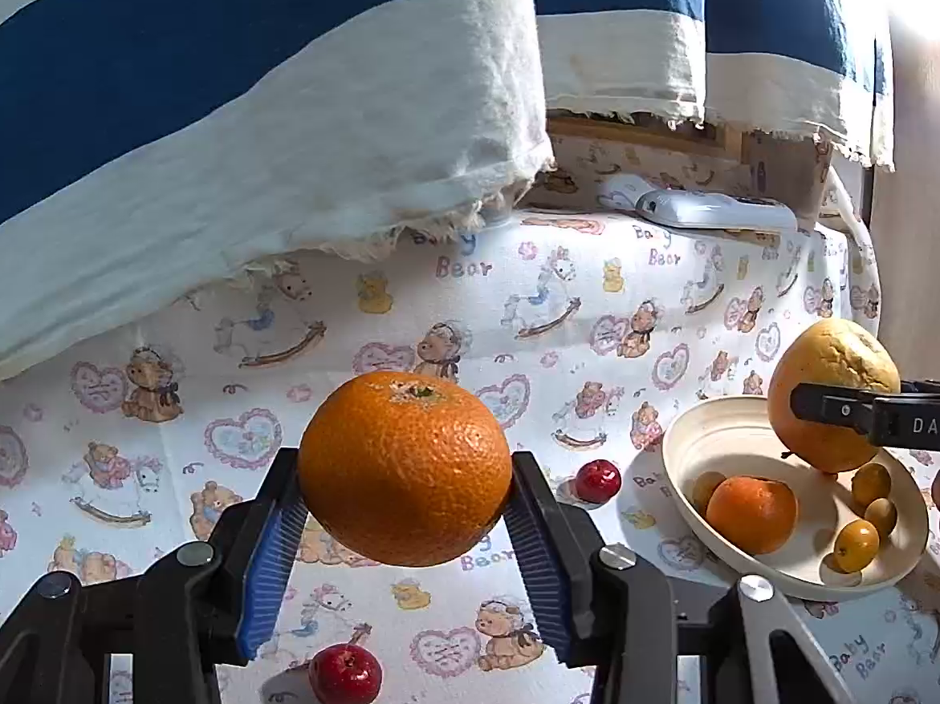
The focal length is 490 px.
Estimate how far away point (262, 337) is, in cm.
20.3
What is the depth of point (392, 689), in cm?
15.3
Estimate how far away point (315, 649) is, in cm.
17.0
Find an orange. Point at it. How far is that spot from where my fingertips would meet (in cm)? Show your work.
Where the fingertips would meet: pixel (399, 461), depth ≈ 13.1 cm
Orange: pixel (404, 462), depth ≈ 9.1 cm
Ahead = object depth - fingertip depth = 9.1 - 13.1 = -4.0 cm
Right of the fingertips ≈ 0.1 cm
Down from the fingertips ≈ -1.0 cm
Straight-line distance = √(ahead² + right² + down²) = √((-4.0)² + 0.1² + (-1.0)²) = 4.1 cm
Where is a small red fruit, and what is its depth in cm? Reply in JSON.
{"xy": [343, 672], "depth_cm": 14.2}
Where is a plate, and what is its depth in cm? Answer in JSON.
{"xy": [726, 436], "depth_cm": 28.0}
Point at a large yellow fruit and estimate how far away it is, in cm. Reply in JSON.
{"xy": [811, 440], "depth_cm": 19.1}
